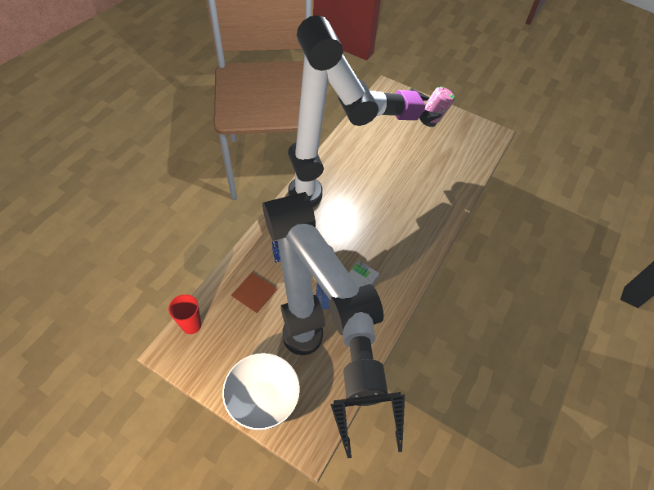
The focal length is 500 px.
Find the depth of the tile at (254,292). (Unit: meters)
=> roughly 1.38 m
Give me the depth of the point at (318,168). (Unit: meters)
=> roughly 1.42 m
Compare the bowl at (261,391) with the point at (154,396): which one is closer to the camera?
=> the bowl at (261,391)
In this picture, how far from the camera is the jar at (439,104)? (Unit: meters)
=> roughly 1.40 m
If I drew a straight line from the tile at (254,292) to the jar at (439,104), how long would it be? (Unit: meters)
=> roughly 0.73 m
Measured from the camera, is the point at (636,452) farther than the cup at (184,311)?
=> yep
